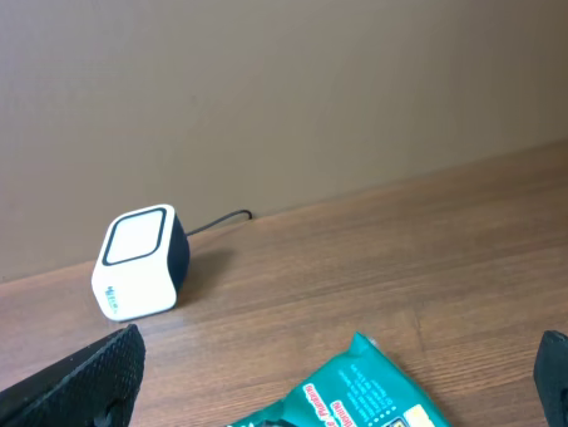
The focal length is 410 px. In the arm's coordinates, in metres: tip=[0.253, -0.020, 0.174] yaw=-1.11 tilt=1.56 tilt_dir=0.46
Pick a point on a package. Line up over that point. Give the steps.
Package: pixel (359, 393)
Going straight down, the gripper lands: below the image
Error right in the image ≈ -0.024 m
Error up in the image ≈ 0.119 m
Image right, in the arm's axes = (cos(yaw), sin(yaw)) = (cos(-1.11), sin(-1.11)) = (0.445, -0.896)
Image up, in the arm's axes = (-sin(yaw), cos(yaw)) = (0.896, 0.445)
Move = error right · image right + error up · image up = -0.024 · (0.445, -0.896) + 0.119 · (0.896, 0.445) = (0.096, 0.074) m
Goal = tip + move = (0.253, -0.020) + (0.096, 0.074) = (0.349, 0.054) m
Length of the move = √(0.096² + 0.074²) = 0.121 m
Lined up before the move (within 0.02 m)? 0.121 ≥ 0.02, so no
